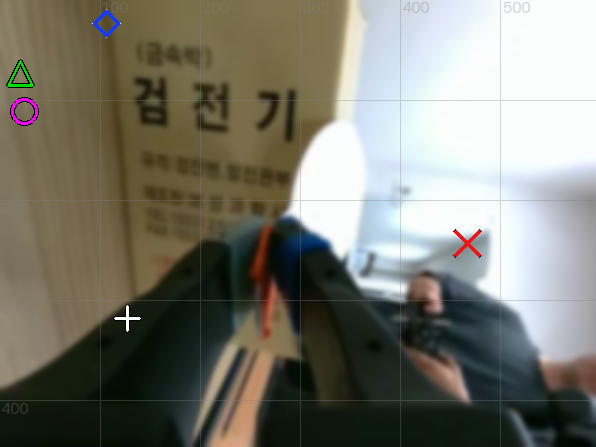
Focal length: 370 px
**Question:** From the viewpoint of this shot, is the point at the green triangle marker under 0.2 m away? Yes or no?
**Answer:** yes

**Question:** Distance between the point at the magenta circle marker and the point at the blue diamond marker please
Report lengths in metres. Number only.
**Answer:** 0.056

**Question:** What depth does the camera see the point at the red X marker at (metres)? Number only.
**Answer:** 2.866

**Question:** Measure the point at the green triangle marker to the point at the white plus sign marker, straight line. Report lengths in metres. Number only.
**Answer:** 0.106

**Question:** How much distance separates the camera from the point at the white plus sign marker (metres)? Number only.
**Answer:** 0.069

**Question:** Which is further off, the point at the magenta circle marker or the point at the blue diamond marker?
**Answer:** point at the blue diamond marker

